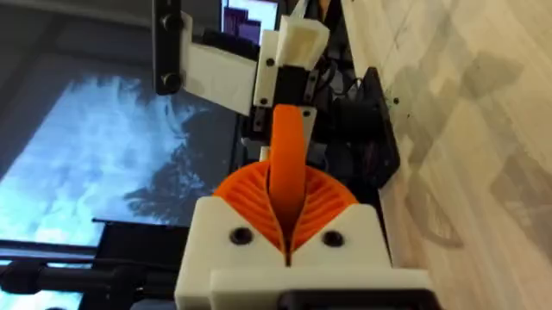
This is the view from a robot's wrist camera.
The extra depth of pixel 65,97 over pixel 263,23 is 0.6m.
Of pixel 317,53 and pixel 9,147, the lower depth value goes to pixel 317,53.
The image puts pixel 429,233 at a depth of 0.3m.
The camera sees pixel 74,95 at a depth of 2.5m.
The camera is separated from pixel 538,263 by 0.2m.
